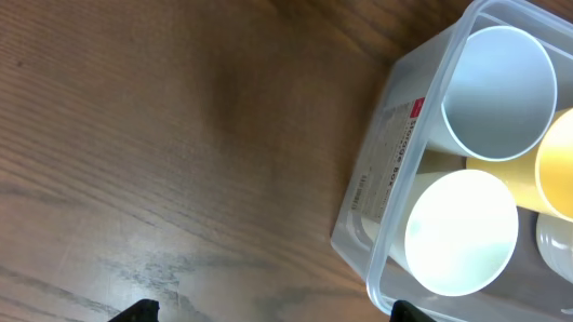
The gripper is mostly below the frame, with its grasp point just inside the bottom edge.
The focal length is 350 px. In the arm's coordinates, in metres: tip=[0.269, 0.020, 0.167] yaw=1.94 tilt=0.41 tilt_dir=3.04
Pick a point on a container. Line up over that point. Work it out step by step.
Container: pixel (531, 314)
Where the gripper would land: (221, 217)
Gap right in the picture ~ 0.289 m
Gap up in the picture ~ -0.097 m
Picture right, in the arm's axes = (cos(yaw), sin(yaw)) = (cos(1.94), sin(1.94)) = (-0.361, 0.933)
Picture up, in the arm's axes = (-sin(yaw), cos(yaw)) = (-0.933, -0.361)
Move = gap right * picture right + gap up * picture up = 0.289 * (-0.361, 0.933) + (-0.097) * (-0.933, -0.361) = (-0.014, 0.305) m
New position = tip + move = (0.269, 0.020) + (-0.014, 0.305) = (0.255, 0.325) m
Distance to move = sqrt((-0.014)**2 + 0.305**2) = 0.305 m
Lined up before the move (within 0.02 m)? 0.305 >= 0.02, so no
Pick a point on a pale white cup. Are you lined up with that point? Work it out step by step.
Pale white cup: pixel (456, 233)
Where the gripper would land: (221, 217)
Gap right in the picture ~ 0.137 m
Gap up in the picture ~ 0.002 m
Picture right, in the arm's axes = (cos(yaw), sin(yaw)) = (cos(1.94), sin(1.94)) = (-0.361, 0.933)
Picture up, in the arm's axes = (-sin(yaw), cos(yaw)) = (-0.933, -0.361)
Move = gap right * picture right + gap up * picture up = 0.137 * (-0.361, 0.933) + 0.002 * (-0.933, -0.361) = (-0.051, 0.127) m
New position = tip + move = (0.269, 0.020) + (-0.051, 0.127) = (0.218, 0.147) m
Distance to move = sqrt((-0.051)**2 + 0.127**2) = 0.137 m
Lined up (within 0.02 m)? 0.137 >= 0.02, so no
